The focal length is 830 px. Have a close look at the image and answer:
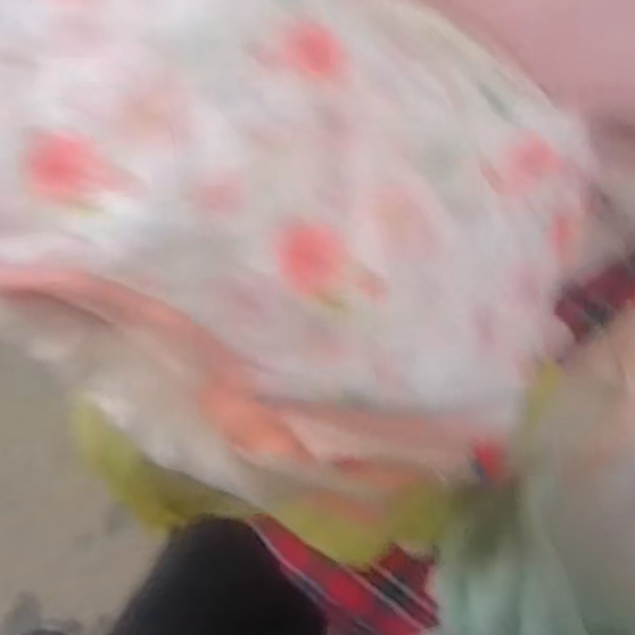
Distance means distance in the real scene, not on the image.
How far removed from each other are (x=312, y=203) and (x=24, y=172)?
0.385 feet

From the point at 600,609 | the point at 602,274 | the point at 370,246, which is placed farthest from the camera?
the point at 602,274

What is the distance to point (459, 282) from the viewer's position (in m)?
0.360

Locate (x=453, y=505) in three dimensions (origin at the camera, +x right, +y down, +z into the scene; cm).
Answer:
(9.2, 12.5, 54.2)

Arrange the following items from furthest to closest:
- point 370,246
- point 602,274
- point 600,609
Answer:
point 602,274
point 600,609
point 370,246

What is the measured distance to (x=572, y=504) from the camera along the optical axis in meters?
0.525

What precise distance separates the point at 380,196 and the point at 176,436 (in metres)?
0.181

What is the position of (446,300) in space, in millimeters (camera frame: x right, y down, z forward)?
(58, -7, 359)

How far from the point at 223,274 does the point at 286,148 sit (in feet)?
0.195

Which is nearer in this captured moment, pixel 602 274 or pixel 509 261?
pixel 509 261

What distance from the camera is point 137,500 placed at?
551mm

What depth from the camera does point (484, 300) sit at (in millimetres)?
363

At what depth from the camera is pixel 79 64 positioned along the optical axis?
1.226ft

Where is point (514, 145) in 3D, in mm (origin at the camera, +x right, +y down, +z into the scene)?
(92, -80, 372)

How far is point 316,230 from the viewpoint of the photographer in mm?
356

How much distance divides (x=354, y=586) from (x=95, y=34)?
15.72 inches

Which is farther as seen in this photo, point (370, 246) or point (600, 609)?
point (600, 609)

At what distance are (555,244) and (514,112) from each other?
67mm

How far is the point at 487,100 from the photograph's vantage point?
1.230ft

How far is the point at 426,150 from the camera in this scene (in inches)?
14.37

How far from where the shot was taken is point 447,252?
35.9 cm

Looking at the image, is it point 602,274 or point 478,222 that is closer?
point 478,222

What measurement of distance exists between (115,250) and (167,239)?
0.070 ft
